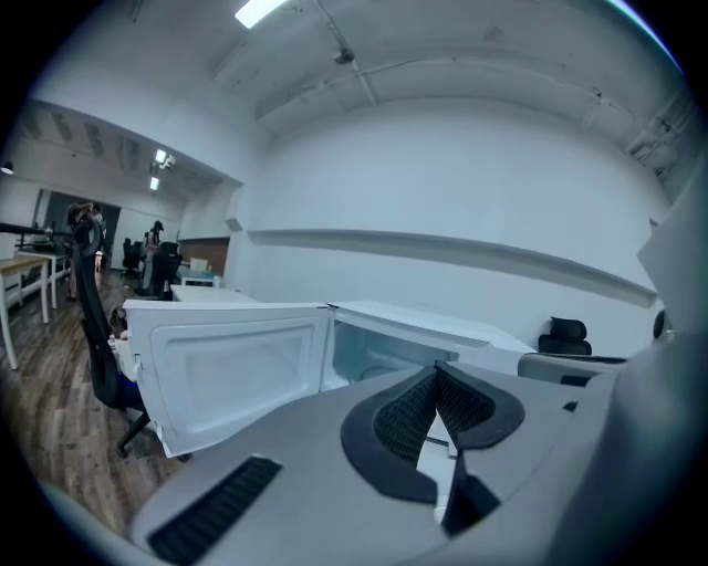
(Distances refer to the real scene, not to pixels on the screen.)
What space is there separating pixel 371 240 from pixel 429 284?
2.021 ft

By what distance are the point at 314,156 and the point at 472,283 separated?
203.8 centimetres

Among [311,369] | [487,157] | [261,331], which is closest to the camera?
[261,331]

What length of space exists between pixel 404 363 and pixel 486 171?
1428 mm

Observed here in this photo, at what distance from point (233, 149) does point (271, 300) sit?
2.14 metres

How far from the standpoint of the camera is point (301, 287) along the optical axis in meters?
1.72

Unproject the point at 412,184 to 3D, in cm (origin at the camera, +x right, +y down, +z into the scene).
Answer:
(42.2, -77.3, 116.2)

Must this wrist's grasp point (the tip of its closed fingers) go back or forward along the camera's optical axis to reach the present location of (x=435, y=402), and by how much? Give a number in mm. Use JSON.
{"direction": "back", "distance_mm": 24}

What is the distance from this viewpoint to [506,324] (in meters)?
0.95

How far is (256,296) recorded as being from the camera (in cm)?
205.0

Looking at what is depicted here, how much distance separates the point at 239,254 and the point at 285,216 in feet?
3.27

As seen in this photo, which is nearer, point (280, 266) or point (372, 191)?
point (372, 191)

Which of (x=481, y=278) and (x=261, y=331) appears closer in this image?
(x=261, y=331)

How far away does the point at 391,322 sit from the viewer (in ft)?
1.09

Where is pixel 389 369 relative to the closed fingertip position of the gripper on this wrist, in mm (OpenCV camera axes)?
(100, 243, 414)

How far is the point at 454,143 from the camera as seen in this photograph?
1024mm

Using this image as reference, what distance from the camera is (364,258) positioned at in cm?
144.2

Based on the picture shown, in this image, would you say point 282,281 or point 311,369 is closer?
point 311,369

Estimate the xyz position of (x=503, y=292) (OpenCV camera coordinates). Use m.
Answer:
(1.051, 0.071, 0.979)

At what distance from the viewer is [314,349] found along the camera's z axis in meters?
0.36

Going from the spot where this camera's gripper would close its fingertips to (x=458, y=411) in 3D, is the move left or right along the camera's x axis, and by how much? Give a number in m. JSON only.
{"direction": "right", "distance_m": 0.043}

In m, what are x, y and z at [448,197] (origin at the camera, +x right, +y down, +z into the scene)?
(0.658, -0.622, 1.051)

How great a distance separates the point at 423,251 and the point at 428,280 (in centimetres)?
23.0

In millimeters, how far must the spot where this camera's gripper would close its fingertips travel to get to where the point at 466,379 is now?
63

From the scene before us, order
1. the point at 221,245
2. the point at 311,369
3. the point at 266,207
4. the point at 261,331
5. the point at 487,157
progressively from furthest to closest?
the point at 221,245
the point at 266,207
the point at 487,157
the point at 311,369
the point at 261,331

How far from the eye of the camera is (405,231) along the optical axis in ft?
3.86

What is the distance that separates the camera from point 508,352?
0.676ft
